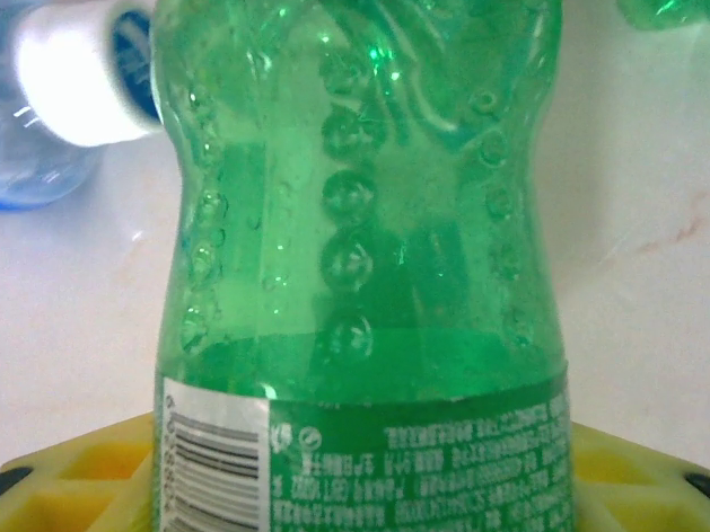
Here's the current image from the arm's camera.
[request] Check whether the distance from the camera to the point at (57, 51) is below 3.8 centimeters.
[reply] no
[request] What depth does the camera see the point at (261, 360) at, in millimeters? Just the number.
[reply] 43
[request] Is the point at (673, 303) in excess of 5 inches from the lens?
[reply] no
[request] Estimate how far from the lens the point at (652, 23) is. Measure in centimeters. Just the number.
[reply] 9.9
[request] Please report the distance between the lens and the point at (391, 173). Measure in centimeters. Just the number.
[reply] 4.8
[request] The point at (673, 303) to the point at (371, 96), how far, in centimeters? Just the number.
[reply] 8.7
